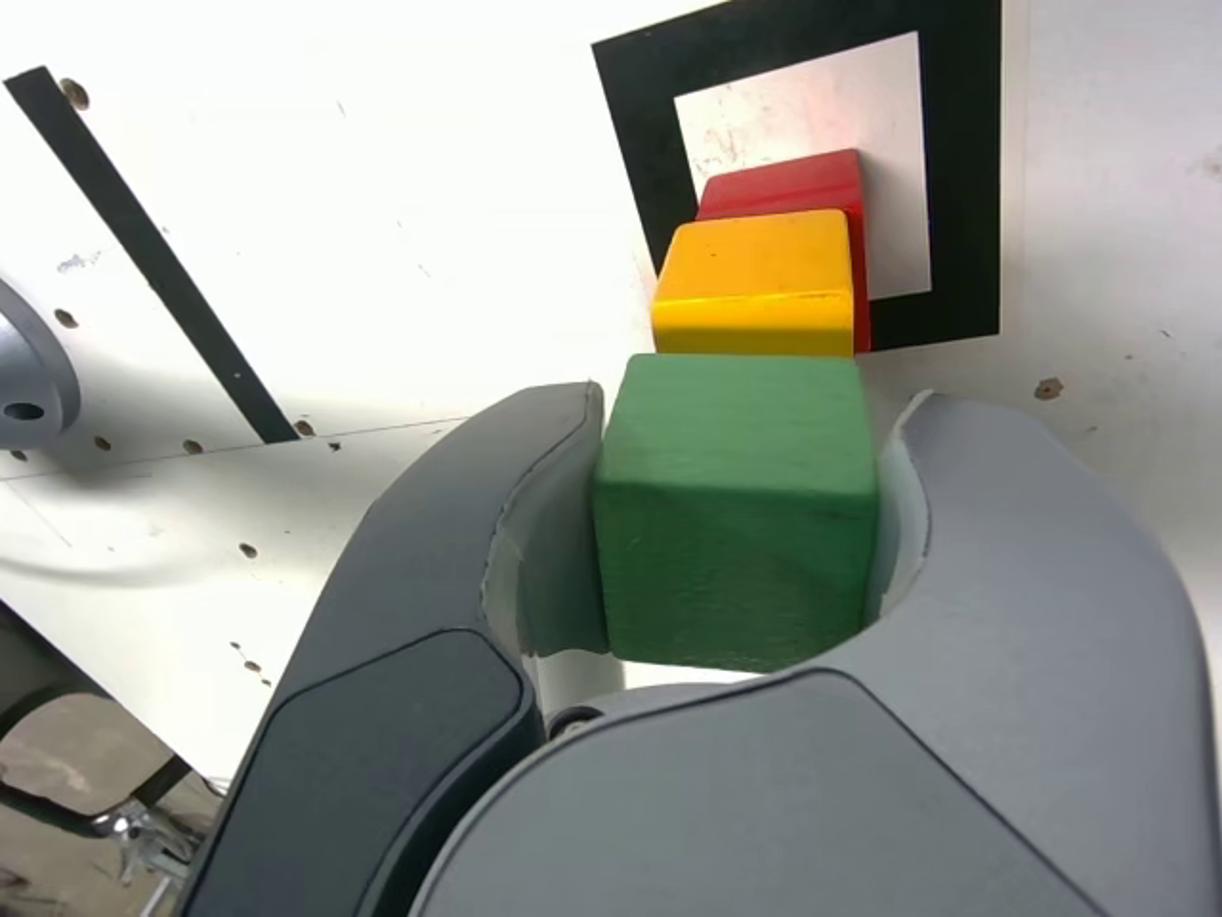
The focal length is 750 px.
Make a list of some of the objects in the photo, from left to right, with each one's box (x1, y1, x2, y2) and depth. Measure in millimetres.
yellow block: [653, 210, 853, 357], 140 mm
red block: [697, 149, 871, 352], 187 mm

